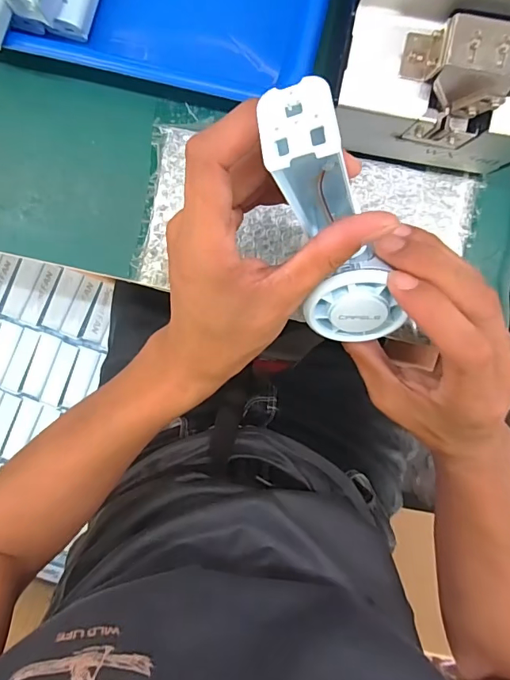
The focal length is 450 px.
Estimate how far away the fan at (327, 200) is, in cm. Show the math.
Edges: (275, 88), (362, 342)
Physical size ≈ 12.3 cm
Size in pixels = sqrt((362 - 275)^2 + (342 - 88)^2) = 268 px
Depth = focal length * physical size / size in pixels = 450 * 12.3 / 268 = 20.7 cm
